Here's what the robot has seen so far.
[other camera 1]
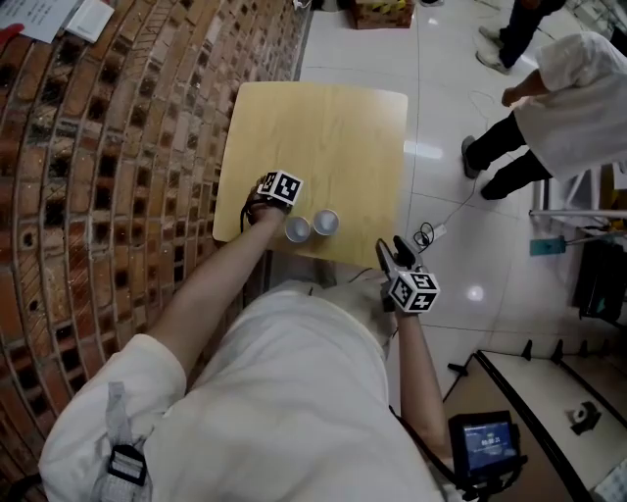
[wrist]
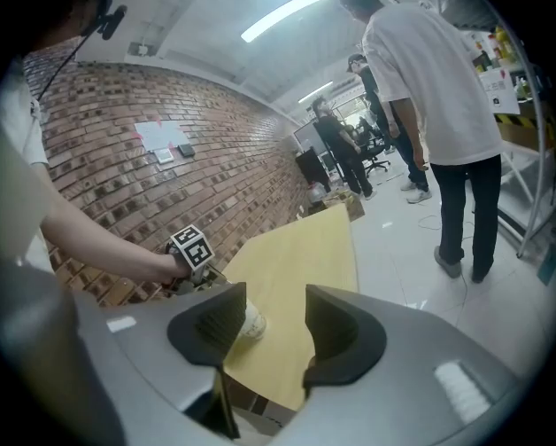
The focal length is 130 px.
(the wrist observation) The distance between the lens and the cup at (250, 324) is 0.22 meters.
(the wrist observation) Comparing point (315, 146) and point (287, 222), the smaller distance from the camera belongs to point (287, 222).
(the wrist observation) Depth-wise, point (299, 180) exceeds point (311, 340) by 2.04 meters.
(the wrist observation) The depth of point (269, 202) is 1.24 meters.
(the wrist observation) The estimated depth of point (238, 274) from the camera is 0.53 meters.
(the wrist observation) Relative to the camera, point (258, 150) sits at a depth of 1.41 meters.
